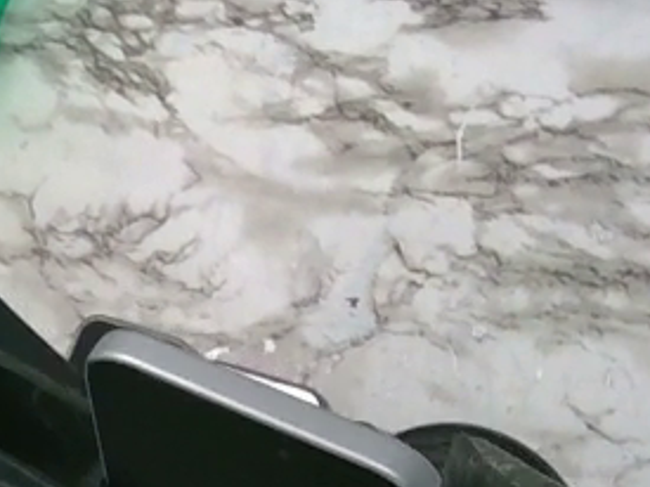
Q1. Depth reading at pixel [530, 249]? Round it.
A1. approximately 17 inches

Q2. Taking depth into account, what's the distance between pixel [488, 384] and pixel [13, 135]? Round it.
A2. approximately 13 inches

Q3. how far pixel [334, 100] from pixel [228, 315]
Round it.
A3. approximately 5 inches

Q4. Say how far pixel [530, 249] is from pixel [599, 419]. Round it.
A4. approximately 3 inches

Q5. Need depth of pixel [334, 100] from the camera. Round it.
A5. approximately 20 inches

